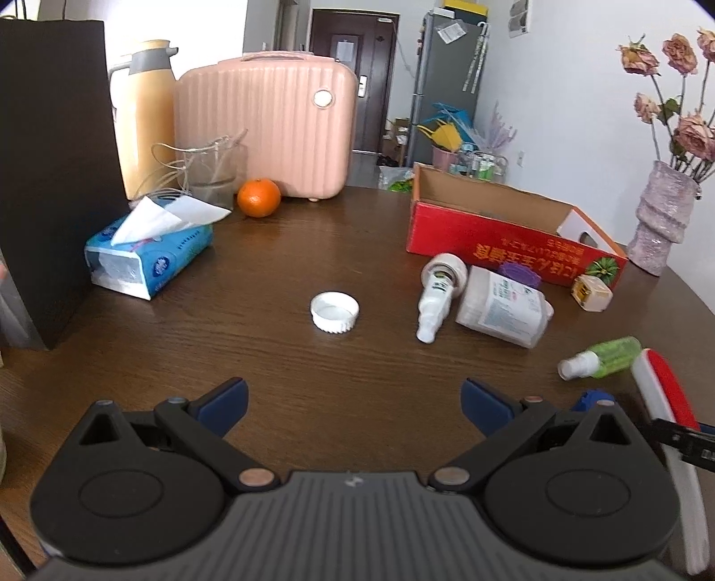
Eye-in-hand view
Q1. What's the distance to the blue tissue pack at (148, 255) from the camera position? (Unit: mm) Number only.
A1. 285

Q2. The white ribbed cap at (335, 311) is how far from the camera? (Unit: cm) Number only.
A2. 30.7

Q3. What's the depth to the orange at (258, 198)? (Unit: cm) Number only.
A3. 45.7

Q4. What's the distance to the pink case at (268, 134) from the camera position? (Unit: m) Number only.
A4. 0.470

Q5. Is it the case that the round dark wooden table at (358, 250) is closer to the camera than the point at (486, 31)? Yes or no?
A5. Yes.

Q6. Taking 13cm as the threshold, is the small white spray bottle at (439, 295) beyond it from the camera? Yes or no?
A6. Yes.

